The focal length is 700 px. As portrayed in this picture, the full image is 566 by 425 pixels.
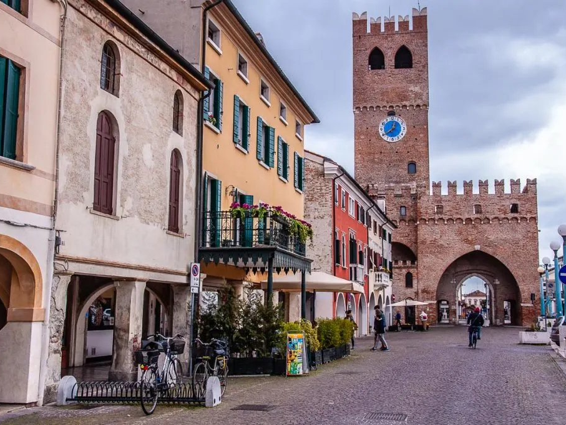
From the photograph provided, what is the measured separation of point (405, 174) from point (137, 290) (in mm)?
55084

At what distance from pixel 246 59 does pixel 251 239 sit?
6.33 meters

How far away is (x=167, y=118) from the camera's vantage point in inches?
591

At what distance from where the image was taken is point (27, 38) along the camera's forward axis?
34.5 ft

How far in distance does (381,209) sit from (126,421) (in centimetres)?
4197

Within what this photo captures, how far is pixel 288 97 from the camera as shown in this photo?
81.4 feet

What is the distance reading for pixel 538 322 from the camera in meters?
47.8

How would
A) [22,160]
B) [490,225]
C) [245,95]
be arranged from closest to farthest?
[22,160] → [245,95] → [490,225]

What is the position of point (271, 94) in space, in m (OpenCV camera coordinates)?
(-0.39, -3.87, 22.86)

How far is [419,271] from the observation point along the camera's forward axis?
201 feet

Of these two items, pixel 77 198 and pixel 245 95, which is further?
pixel 245 95

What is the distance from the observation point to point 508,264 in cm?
6018

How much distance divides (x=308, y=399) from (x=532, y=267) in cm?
5224

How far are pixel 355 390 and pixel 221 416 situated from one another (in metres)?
3.86

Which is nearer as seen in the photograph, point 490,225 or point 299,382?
point 299,382

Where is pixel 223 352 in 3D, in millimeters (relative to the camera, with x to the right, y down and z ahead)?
(-1075, 2541, 12665)

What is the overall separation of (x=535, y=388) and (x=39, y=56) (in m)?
11.0

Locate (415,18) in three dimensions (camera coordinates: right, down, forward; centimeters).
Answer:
(1329, -1947, 7012)

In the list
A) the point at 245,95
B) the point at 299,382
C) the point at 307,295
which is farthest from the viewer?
the point at 307,295

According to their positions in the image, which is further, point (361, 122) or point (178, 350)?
point (361, 122)

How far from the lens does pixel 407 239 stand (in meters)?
63.1

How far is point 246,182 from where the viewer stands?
20125 millimetres

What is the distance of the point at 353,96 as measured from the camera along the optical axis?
228 ft
